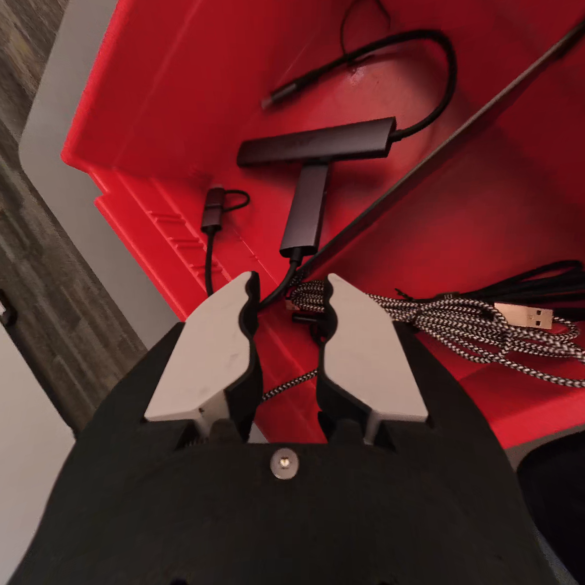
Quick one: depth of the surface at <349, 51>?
The depth is 17.1 centimetres.
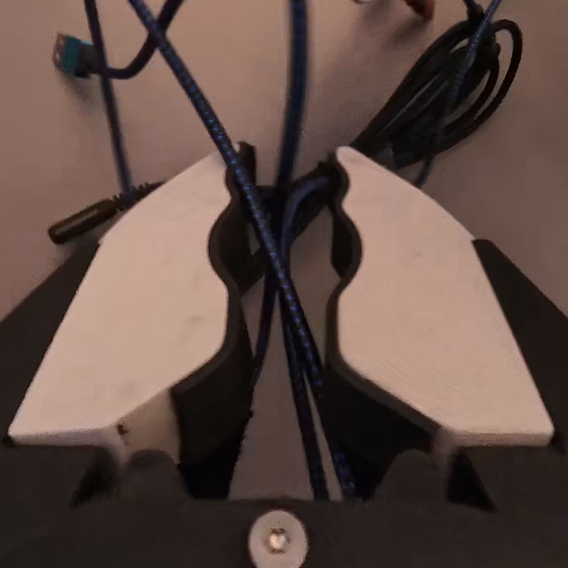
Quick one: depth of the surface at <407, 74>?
The depth is 21.8 centimetres.
